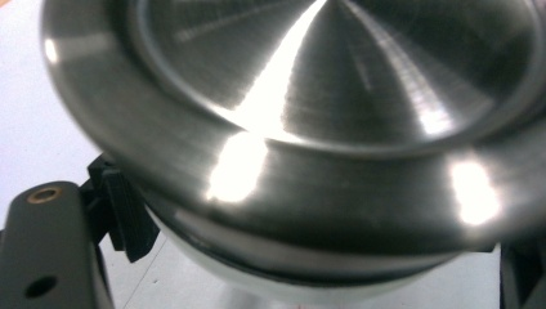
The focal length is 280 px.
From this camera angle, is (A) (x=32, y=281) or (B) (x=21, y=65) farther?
(B) (x=21, y=65)

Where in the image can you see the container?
(309,128)

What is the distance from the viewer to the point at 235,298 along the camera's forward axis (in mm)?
166

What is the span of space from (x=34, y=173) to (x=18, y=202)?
17.8 centimetres

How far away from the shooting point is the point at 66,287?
0.049 meters

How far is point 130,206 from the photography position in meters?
0.079

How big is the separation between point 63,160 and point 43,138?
3.0 cm

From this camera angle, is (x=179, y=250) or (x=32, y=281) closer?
(x=32, y=281)

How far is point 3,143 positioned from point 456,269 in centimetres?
33.7

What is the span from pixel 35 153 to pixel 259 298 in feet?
0.649

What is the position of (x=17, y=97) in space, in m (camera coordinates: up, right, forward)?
(0.049, -0.219, 0.238)

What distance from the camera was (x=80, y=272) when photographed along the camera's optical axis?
0.051 m

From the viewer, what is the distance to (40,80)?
9.74 inches

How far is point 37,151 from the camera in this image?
21.2 centimetres

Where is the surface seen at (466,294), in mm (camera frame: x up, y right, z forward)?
(-85, 118, 169)

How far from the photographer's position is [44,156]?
0.210 metres

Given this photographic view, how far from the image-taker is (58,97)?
23.7 centimetres
